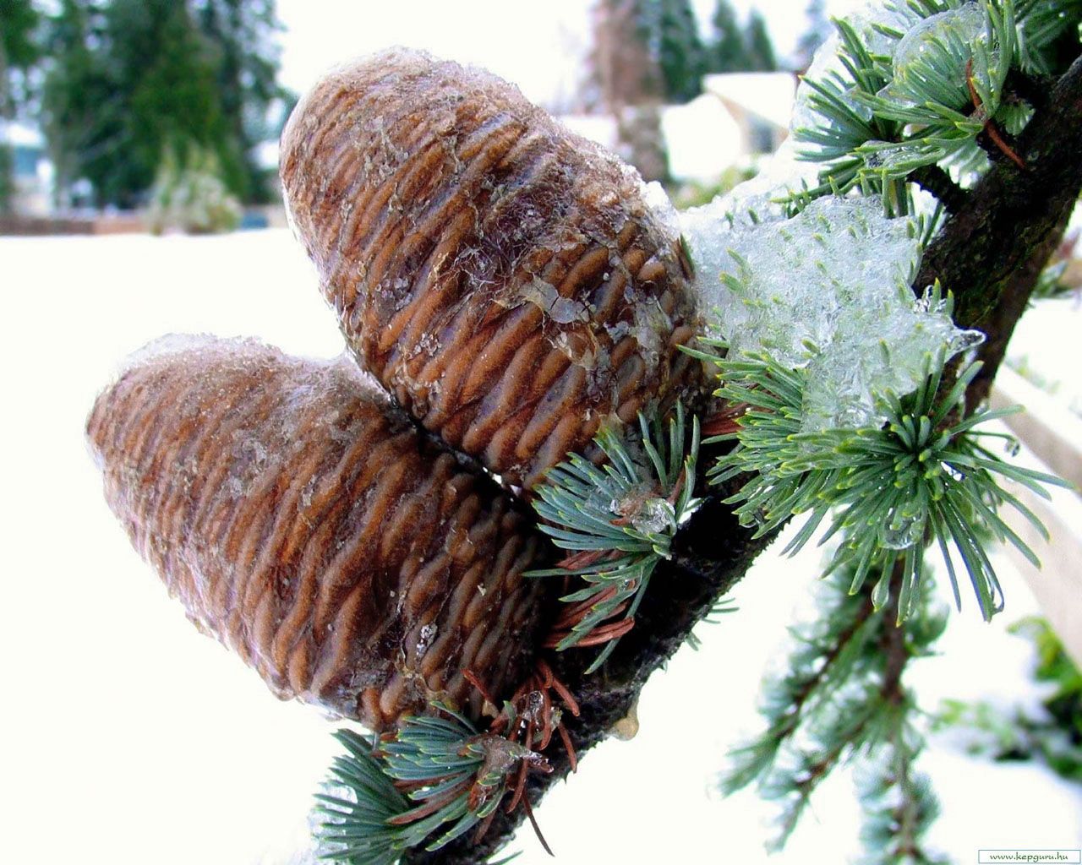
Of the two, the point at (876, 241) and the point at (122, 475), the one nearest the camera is the point at (876, 241).
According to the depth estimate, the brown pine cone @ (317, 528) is 18.9 centimeters from the camera.
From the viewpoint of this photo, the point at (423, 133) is 18.6 centimeters away.
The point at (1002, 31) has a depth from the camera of 16.8 centimeters.
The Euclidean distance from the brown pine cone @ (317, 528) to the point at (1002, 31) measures 12.3 centimeters.
